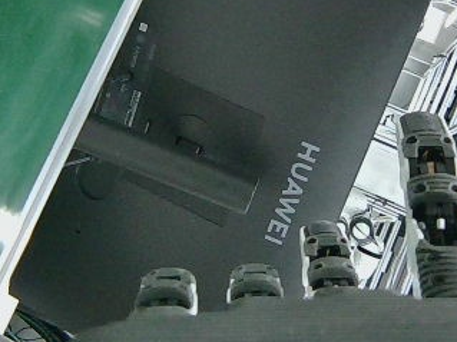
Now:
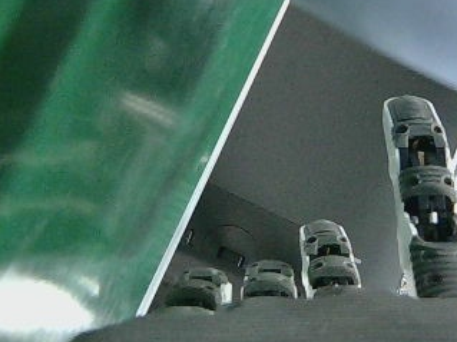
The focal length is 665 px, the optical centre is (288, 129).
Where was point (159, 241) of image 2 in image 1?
[82, 54]
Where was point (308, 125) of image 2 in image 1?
[267, 11]
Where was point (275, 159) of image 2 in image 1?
[234, 47]
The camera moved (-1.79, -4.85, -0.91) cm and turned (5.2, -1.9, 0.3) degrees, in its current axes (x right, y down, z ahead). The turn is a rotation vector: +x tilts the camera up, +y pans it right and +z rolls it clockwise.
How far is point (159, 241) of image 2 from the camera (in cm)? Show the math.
In image 1: (82, 54)
Lens distortion: small
Corrected for the turn = (82, 54) rotated by (-5.2, 1.9, -0.3) degrees = (107, 116)
Shift in y = 116 − 241 = -125 px
Pixels from centre = 116 − 129 = -13 px
Depth = (focal length × move down − pixels from centre × move ahead) ÷ shift = (665 × (-4.85) − (-13) × (-0.91)) ÷ (-125) = (-3225.25 − 11.83) ÷ (-125) = -3237.08 ÷ (-125) = 25.9 cm
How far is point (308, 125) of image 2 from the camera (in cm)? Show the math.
In image 1: (267, 11)
Lens distortion: small
Corrected for the turn = (267, 11) rotated by (-5.2, 1.9, -0.3) degrees = (289, 73)
Shift in y = 73 − 125 = -52 px
Pixels from centre = 73 − 129 = -56 px
Depth = (focal length × move down − pixels from centre × move ahead) ÷ shift = (665 × (-4.85) − (-56) × (-0.91)) ÷ (-52) = (-3225.25 − 50.96) ÷ (-52) = -3276.21 ÷ (-52) = 63.0 cm
